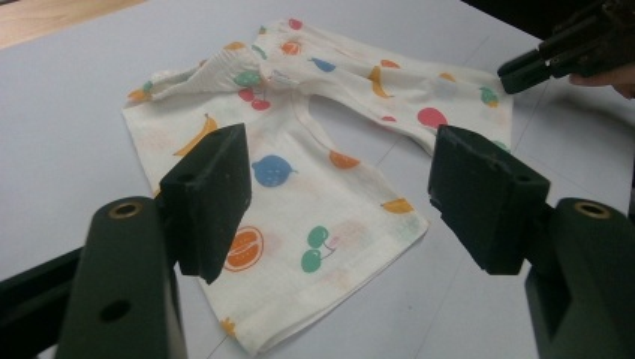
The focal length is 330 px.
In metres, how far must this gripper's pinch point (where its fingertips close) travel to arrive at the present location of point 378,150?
0.179

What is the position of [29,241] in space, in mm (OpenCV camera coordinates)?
(-167, 36, 186)

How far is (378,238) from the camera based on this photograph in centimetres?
22.9

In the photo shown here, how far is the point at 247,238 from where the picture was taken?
8.33 inches

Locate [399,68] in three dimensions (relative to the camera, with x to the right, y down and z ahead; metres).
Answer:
(0.088, -0.121, 0.350)

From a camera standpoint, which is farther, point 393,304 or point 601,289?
point 393,304

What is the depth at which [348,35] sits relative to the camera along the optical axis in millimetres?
374

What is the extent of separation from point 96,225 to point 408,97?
306 millimetres

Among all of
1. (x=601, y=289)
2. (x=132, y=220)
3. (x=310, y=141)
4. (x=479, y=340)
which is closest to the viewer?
(x=601, y=289)

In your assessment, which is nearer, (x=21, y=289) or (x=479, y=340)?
(x=21, y=289)

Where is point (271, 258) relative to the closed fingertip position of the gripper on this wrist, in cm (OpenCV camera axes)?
(-3.4, 5.5, 10.0)

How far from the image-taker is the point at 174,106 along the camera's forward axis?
0.265 m

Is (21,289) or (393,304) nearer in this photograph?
(21,289)

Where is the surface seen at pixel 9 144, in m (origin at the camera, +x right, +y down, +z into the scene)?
(-0.209, -0.024, 0.220)

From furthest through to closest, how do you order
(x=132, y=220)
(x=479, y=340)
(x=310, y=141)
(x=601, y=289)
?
1. (x=310, y=141)
2. (x=479, y=340)
3. (x=132, y=220)
4. (x=601, y=289)

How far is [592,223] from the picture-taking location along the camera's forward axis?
2.61 inches

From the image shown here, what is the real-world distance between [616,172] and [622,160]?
0.076 feet

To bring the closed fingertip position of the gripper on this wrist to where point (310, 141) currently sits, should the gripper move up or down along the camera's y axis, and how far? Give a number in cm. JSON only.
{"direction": "up", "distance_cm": 2.7}

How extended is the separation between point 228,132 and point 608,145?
40.8 centimetres

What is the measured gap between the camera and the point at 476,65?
0.386 metres

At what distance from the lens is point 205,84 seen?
10.76 inches

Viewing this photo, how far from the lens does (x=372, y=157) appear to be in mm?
273

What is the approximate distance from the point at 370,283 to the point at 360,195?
0.221ft

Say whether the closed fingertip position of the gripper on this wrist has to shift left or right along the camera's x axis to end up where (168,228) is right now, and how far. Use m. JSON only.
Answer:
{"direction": "left", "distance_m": 0.041}

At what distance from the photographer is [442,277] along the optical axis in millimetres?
221

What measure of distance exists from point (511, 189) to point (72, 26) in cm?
38.2

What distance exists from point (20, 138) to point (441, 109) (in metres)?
0.348
